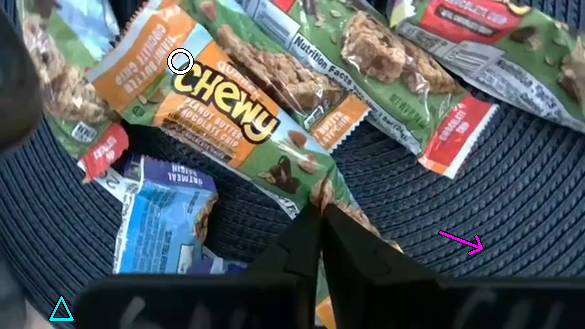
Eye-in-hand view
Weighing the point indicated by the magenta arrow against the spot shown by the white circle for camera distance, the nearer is the spot shown by the white circle.
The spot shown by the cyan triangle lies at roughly 0.133 meters from the camera.
